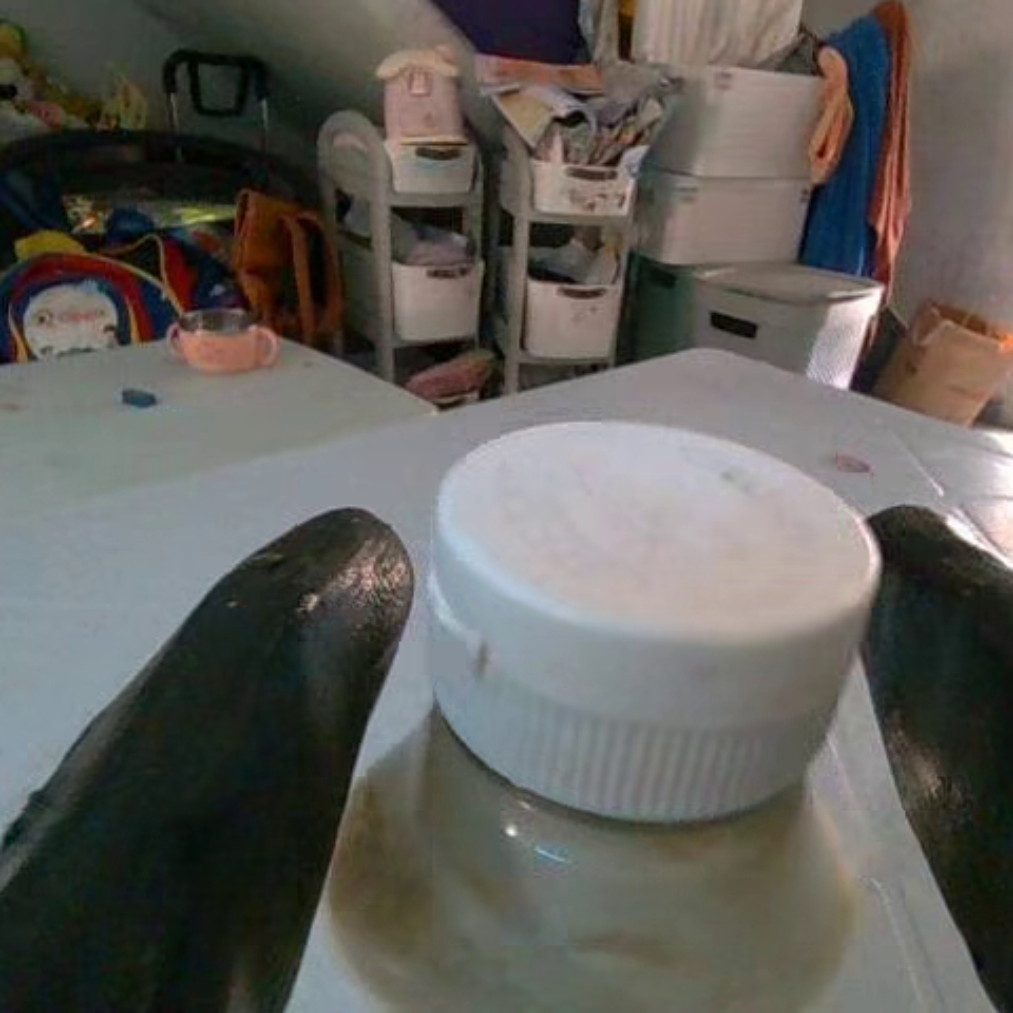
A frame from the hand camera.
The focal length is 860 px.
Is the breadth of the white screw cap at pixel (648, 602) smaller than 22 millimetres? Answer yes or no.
no
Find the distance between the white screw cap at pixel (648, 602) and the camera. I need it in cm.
6.2 centimetres
